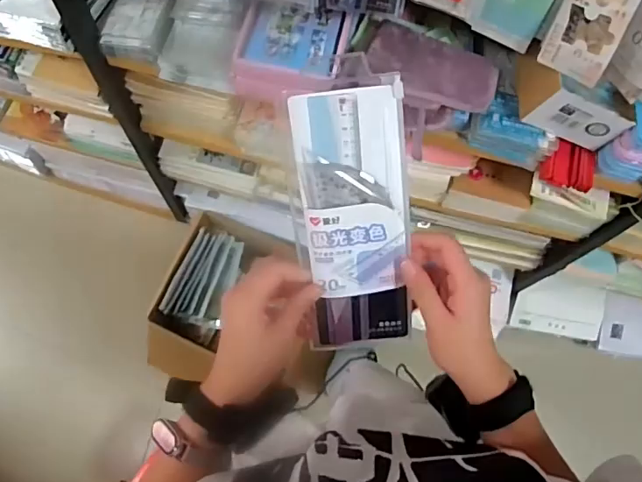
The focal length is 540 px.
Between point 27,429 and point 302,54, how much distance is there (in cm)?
113.7

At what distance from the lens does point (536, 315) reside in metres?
1.375

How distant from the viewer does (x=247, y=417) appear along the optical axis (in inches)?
16.70

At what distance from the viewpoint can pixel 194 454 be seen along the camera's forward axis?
0.390 metres

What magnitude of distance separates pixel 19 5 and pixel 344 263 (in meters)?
0.652

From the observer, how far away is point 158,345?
1.245m

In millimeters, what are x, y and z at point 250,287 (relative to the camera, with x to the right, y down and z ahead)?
(-53, 35, 406)

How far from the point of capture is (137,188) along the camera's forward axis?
1332 mm

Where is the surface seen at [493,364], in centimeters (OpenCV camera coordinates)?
(13.6, 9.9, 40.4)

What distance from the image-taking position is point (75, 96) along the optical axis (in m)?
0.935

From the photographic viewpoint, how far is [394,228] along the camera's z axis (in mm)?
403

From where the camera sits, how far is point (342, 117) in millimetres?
368

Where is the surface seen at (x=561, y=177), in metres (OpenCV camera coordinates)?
(0.343, -0.080, 0.711)

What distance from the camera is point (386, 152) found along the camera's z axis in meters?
0.380

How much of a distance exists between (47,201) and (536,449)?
151.1 centimetres

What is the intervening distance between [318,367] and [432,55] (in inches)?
33.84

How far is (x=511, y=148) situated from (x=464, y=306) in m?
0.384
